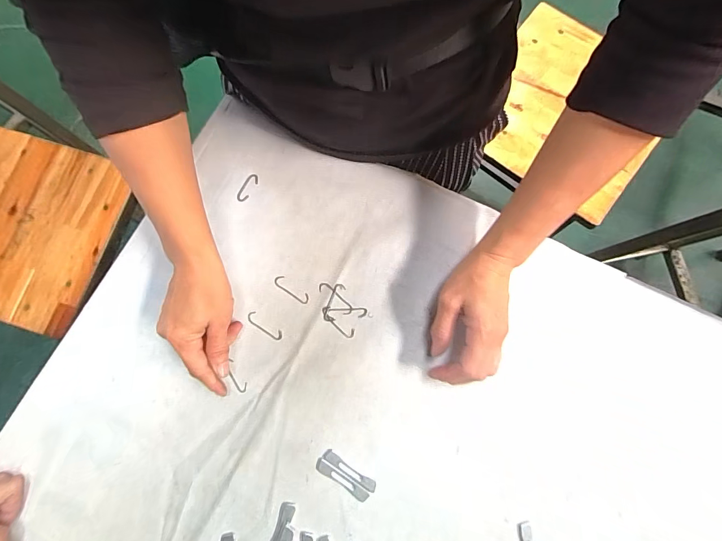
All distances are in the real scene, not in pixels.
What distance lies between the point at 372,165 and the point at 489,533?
395mm

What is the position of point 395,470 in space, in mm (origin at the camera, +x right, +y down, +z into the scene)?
(34, 197, 364)

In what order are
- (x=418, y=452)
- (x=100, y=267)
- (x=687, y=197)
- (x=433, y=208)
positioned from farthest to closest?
(x=687, y=197), (x=100, y=267), (x=433, y=208), (x=418, y=452)

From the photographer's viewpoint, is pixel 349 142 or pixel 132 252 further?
pixel 132 252

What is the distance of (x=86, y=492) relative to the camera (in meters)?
0.366

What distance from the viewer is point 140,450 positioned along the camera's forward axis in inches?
14.60

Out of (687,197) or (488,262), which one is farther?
(687,197)

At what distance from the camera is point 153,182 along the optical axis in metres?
0.297

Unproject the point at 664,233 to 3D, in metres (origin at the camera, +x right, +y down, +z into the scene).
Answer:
(0.657, -0.080, 0.797)

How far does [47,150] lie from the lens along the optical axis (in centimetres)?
64.0

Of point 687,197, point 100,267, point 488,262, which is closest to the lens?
point 488,262

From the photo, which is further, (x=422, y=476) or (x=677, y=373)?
(x=677, y=373)

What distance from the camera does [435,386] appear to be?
37.9cm

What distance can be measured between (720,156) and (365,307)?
5.337 ft

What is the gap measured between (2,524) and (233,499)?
0.716ft

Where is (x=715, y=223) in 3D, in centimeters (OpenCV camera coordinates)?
(65.5, -8.6, 68.0)

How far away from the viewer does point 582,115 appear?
268mm

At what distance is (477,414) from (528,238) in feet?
0.616

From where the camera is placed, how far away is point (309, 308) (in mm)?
396

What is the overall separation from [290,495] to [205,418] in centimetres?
11.4

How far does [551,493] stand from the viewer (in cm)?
35.8

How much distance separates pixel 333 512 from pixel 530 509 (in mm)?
191

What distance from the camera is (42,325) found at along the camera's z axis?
575 millimetres
